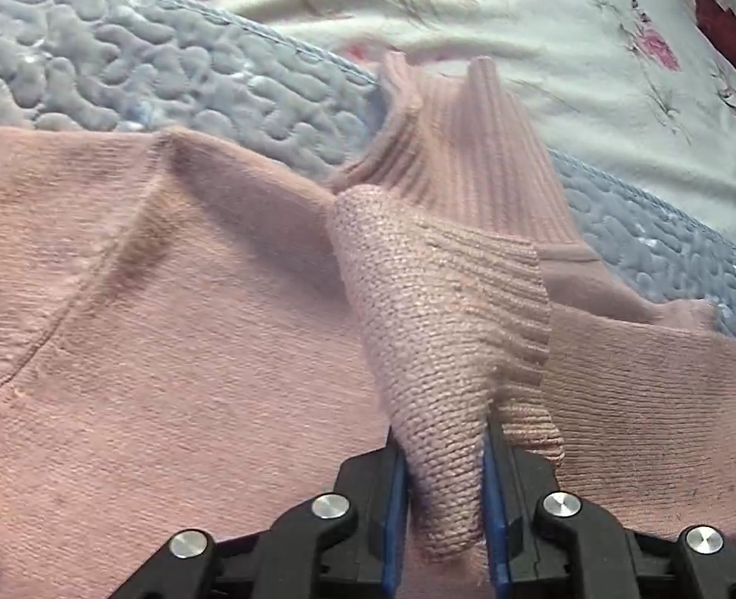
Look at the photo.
What's the depth of the spot at pixel (202, 164) in this frame, in m? Round it.

0.20

How far away does the spot at pixel (633, 317) sit from the point where this was shot, in m? Round it.

0.27

the depth at the spot at pixel (332, 592), in m? Round it.

0.06

Give me the range from the camera to the spot at pixel (206, 16). Report lengths in m. Round it.

0.24

Between the spot at pixel (475, 105) and the spot at pixel (633, 317), how far is it, in m? Round it.

0.17

